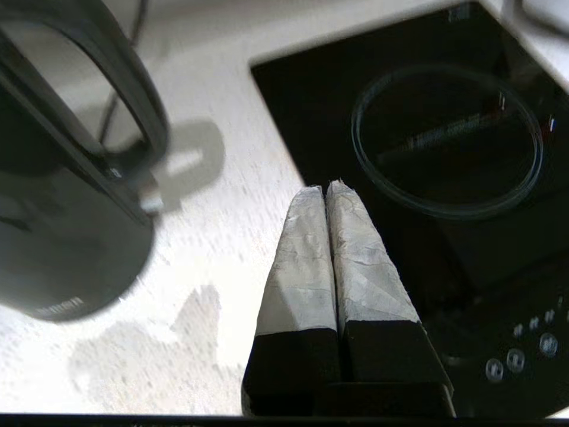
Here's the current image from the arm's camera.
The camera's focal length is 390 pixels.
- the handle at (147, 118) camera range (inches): 9
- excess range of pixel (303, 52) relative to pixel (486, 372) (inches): 6
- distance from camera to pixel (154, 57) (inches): 18
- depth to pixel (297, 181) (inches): 15
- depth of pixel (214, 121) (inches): 16
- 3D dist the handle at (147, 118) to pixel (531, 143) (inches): 14
